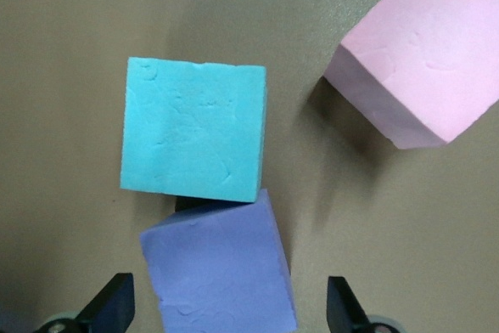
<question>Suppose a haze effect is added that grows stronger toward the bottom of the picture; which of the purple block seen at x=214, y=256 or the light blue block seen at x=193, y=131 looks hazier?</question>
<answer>The purple block.</answer>
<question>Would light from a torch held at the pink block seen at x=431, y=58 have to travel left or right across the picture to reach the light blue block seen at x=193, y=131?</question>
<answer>Left.</answer>
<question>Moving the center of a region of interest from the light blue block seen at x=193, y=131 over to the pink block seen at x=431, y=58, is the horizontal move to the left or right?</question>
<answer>Right.</answer>
